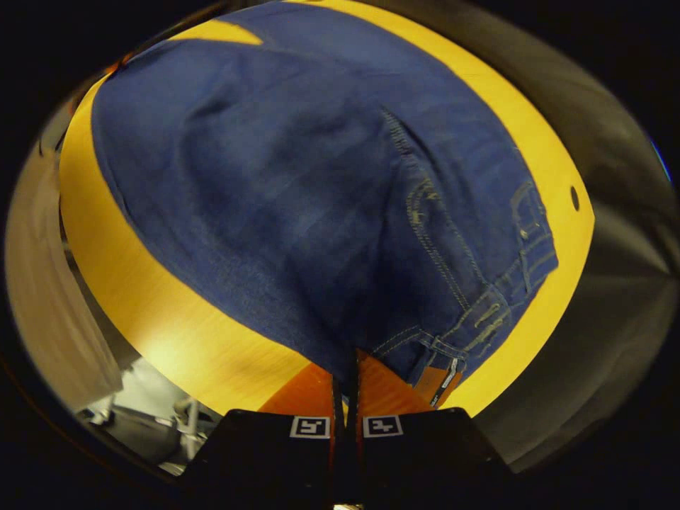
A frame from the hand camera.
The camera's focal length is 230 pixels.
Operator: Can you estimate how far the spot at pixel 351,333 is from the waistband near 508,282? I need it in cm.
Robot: 15.6
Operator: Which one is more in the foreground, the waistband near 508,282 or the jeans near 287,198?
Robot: jeans
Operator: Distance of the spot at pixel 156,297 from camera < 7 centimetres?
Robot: nope
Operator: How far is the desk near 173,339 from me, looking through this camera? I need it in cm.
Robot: 13.7
